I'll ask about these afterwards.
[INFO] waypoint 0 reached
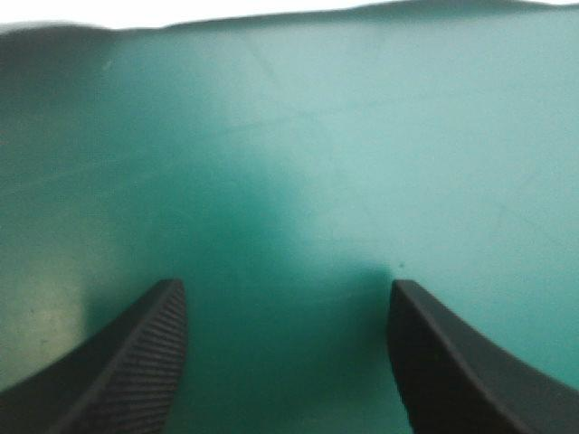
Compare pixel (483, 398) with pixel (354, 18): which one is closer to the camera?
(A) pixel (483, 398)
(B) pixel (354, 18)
A
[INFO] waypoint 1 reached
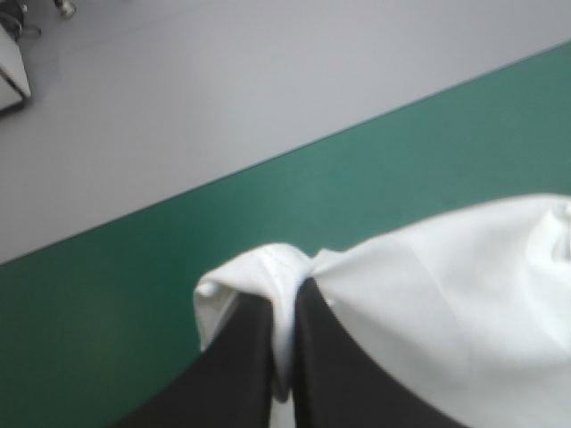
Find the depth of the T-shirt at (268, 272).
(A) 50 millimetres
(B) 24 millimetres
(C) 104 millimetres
C
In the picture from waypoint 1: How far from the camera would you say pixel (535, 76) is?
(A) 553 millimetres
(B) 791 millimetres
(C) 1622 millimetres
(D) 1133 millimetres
A
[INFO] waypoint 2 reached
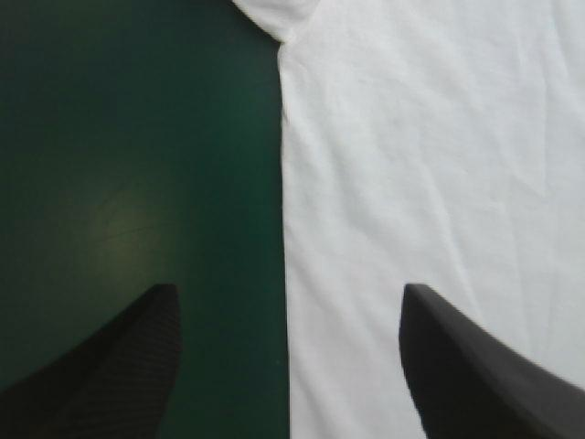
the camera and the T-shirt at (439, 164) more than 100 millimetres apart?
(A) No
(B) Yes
B
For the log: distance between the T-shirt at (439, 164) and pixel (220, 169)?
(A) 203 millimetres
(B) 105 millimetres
B
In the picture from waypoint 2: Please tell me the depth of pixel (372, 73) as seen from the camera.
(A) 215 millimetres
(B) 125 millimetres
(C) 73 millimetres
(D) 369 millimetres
A
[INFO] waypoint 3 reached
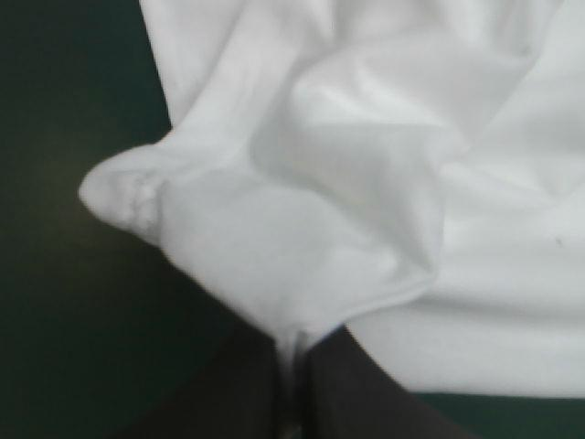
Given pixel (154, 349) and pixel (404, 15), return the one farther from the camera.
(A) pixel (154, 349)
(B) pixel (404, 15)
A
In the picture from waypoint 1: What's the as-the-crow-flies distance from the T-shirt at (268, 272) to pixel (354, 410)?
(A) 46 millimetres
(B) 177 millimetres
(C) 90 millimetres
A
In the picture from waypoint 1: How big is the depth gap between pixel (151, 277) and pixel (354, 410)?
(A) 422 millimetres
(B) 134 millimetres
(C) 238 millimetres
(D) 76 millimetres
A
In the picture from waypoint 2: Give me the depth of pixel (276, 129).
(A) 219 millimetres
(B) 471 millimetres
A
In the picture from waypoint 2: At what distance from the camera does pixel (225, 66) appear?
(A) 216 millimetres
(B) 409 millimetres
A
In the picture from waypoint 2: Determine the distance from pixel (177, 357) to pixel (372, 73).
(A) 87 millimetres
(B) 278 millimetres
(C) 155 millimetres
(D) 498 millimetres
C
